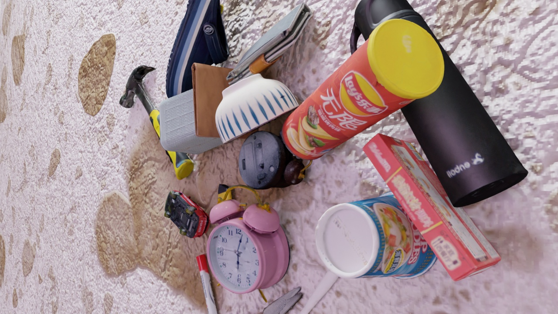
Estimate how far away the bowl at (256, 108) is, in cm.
54.8
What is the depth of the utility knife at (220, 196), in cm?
64.7
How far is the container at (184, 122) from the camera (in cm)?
67.0
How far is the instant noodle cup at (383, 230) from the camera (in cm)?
41.4
